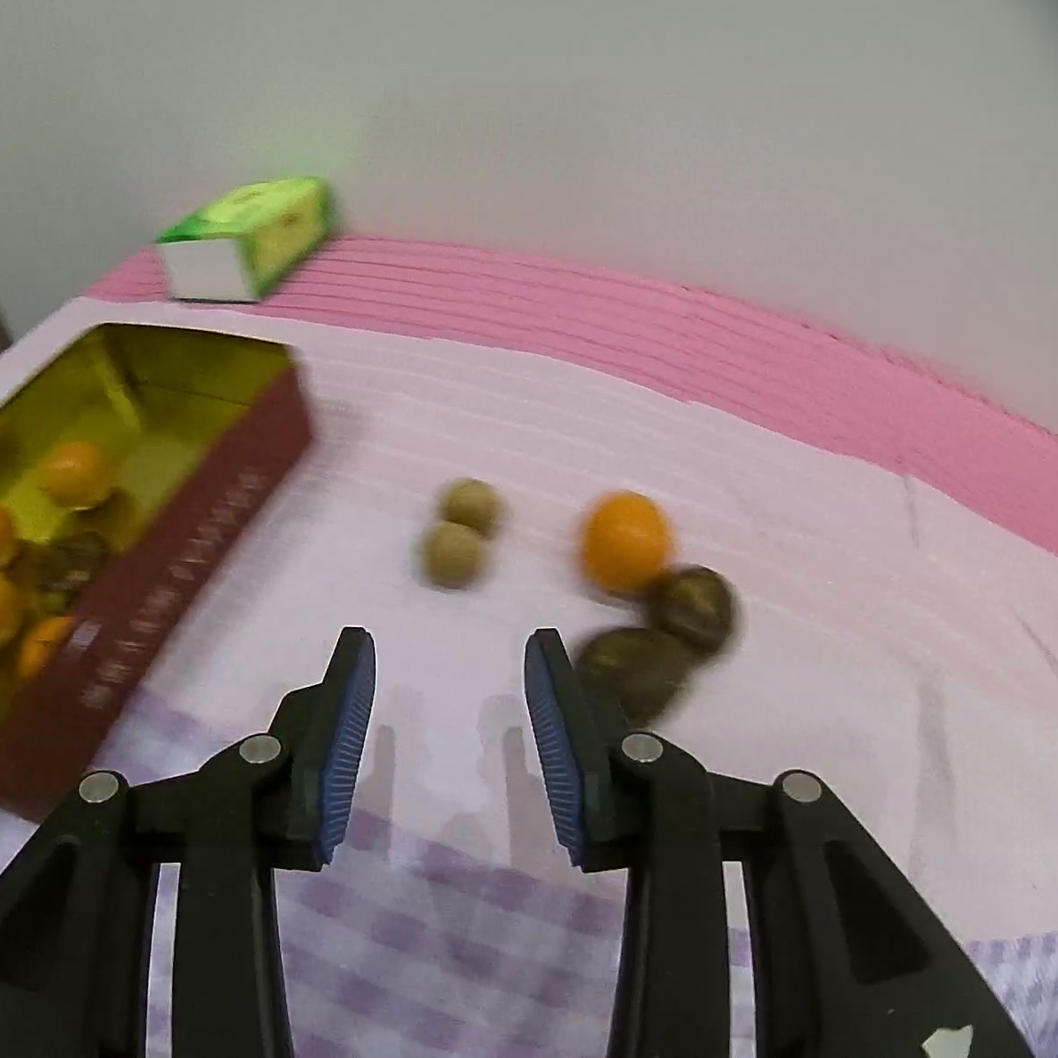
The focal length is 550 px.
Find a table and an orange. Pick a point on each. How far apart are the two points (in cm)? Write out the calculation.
Table: pixel (854, 613), depth ≈ 18.6 cm
Orange: pixel (626, 541), depth ≈ 18.6 cm
Gap across the image ≈ 11.7 cm
Depth gap = 18.6 - 18.6 = 0.0 cm
Straight-line distance = √(gap across the image² + depth gap²) = √(11.7² + 0.0²) = 11.7 cm
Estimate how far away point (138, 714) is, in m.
0.174
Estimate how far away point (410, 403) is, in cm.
28.3
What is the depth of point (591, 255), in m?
0.382
